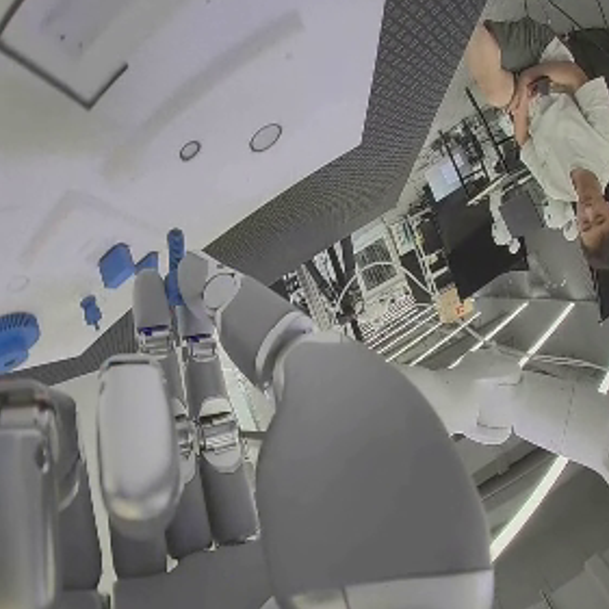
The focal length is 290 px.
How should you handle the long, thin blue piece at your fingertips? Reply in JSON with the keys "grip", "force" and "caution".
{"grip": "pinch it between the thumb and fingertips", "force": "light but steady", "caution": "avoid knocking the other blue pieces nearby"}
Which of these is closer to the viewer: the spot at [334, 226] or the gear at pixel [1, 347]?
The gear at pixel [1, 347].
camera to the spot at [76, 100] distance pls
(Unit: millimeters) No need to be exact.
~69 millimetres.
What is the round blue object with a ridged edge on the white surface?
It looks like a blue gear with teeth around its rim.
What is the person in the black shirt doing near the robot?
The person's shirt is white rather than black, and they appear to be sitting with their hands in their lap.
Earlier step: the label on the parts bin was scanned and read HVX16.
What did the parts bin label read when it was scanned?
It read HVX16.
